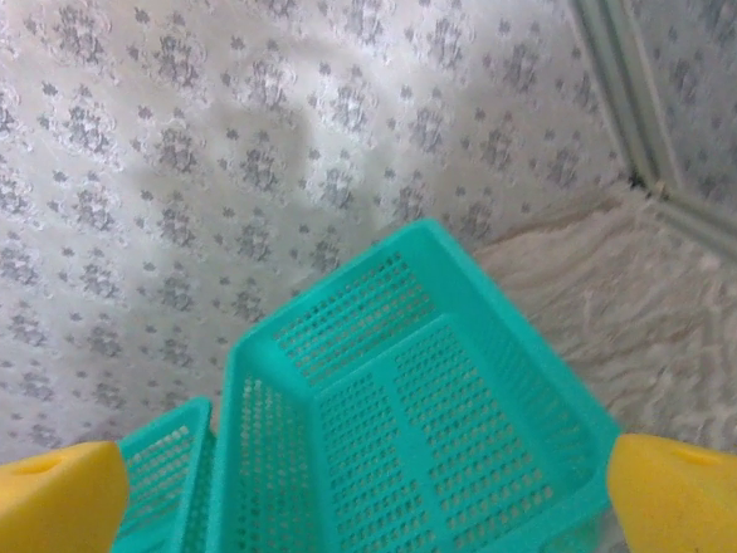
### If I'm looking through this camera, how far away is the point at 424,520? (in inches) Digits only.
14.7

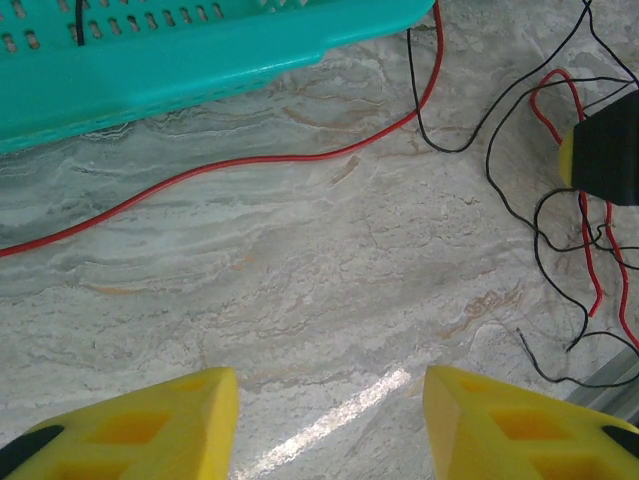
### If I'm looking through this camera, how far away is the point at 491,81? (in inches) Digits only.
11.1

